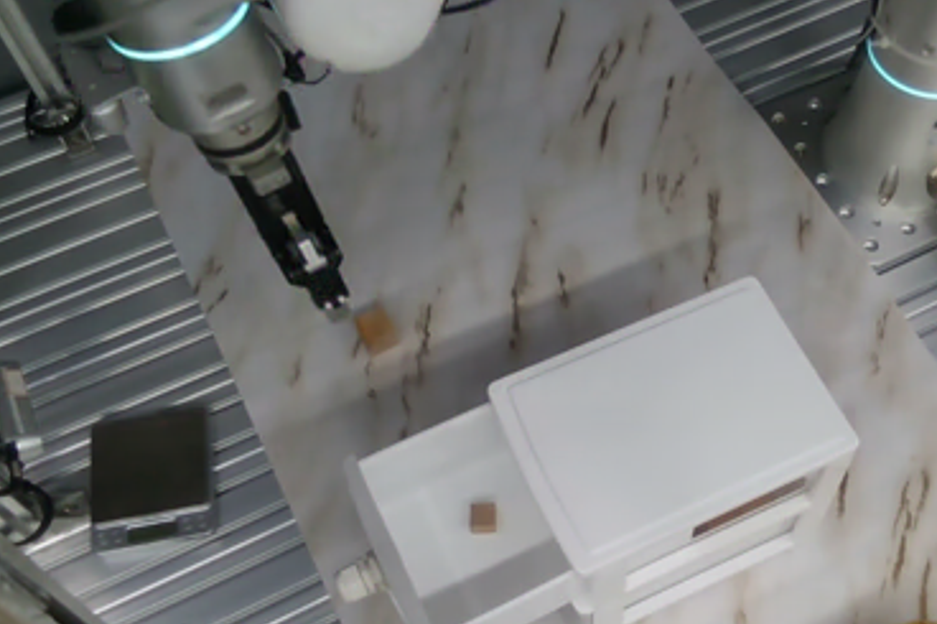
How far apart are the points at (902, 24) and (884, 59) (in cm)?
5.1
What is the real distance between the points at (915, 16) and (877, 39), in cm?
6.7
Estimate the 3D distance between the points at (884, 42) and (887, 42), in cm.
0.4
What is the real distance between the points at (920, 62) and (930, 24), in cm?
4.5
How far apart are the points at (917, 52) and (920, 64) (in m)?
0.01
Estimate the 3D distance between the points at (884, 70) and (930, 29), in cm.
7.8
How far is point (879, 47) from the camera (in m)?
1.07
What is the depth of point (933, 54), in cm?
103.4
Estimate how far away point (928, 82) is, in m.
1.06
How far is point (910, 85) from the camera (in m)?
1.07
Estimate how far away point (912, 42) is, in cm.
103.4
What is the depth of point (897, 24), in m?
1.03
